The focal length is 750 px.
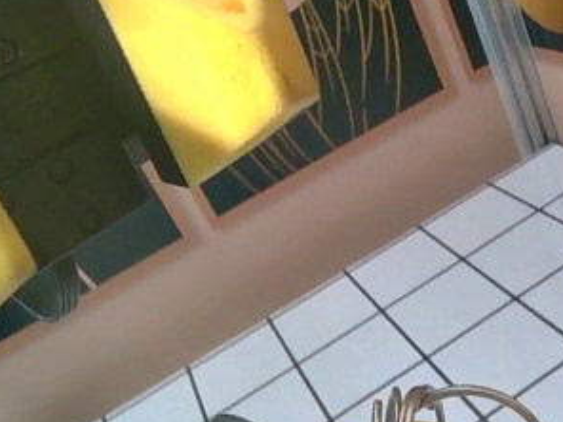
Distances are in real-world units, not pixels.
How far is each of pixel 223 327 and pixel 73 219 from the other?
2.285 feet

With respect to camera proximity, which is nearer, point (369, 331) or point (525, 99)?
point (369, 331)

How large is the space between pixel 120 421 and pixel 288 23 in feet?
2.40

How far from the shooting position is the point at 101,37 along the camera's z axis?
0.18 metres

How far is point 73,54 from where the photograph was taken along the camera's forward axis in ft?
0.62

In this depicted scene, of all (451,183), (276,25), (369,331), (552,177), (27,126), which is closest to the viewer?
(276,25)

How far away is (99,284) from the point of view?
839 mm

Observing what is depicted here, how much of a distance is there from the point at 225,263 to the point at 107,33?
0.70 metres

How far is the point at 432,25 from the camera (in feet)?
2.81

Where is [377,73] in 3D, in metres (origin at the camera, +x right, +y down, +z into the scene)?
(0.111, -0.159, 0.856)

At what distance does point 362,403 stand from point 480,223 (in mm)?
260

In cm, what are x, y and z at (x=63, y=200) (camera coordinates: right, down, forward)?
(-5.2, -0.3, 19.0)

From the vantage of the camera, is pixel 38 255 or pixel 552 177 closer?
pixel 38 255

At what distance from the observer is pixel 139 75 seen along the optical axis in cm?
17.6

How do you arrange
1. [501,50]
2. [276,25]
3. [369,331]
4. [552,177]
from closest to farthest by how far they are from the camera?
[276,25] → [369,331] → [552,177] → [501,50]

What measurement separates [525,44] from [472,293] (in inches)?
13.12

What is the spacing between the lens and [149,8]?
0.509 feet

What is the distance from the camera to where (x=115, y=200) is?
19.6 centimetres

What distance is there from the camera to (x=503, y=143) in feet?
3.05

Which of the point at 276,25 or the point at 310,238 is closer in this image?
the point at 276,25

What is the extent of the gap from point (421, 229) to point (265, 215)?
0.589 ft

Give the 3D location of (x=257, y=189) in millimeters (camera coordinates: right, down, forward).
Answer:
(-25, -25, 858)

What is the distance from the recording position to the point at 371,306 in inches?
30.33
